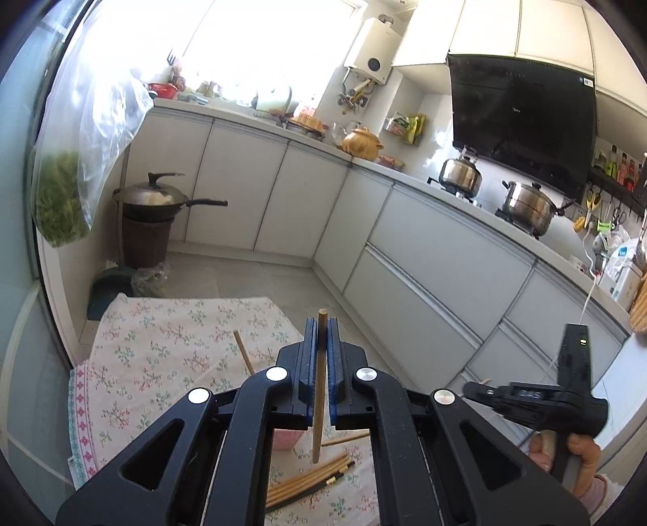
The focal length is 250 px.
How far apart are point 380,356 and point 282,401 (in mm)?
1145

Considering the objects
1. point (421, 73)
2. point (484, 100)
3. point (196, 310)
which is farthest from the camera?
point (421, 73)

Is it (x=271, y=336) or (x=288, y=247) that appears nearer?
(x=271, y=336)

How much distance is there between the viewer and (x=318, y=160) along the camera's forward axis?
1.28 m

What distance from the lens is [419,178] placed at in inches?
62.96

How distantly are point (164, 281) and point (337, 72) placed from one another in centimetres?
179.9

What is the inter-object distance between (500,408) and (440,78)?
180.1 centimetres

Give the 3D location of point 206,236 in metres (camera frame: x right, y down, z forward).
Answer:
(-0.627, -0.148, 1.229)

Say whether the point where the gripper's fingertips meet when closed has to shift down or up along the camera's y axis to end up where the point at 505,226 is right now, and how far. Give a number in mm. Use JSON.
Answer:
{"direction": "up", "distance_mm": 155}

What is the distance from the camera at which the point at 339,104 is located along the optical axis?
1.65 metres

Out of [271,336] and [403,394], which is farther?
[271,336]

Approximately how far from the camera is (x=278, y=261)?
153.3 cm

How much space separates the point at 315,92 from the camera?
156.9 cm

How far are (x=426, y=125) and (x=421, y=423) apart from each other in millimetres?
1970

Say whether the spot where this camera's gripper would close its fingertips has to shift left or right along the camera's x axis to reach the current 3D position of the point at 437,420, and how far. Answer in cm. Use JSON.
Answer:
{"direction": "right", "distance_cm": 3.3}

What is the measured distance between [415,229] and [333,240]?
1.927 feet

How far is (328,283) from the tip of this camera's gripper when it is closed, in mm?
1369

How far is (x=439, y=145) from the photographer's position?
145.5 cm

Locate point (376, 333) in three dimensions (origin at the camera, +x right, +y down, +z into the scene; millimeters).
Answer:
(244, 320, 1109)

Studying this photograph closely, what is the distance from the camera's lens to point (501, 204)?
1102 millimetres

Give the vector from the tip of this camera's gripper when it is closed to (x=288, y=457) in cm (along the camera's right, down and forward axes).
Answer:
(-6.1, 30.3, 20.7)

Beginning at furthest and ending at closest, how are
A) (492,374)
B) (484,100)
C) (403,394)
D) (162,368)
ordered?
1. (484,100)
2. (492,374)
3. (162,368)
4. (403,394)

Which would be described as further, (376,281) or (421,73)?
(421,73)

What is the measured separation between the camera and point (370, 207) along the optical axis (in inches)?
47.95

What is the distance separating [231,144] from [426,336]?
120.1 centimetres

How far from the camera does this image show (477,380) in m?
0.67

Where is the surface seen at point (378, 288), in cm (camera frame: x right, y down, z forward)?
(25.3, 11.1, 112.7)
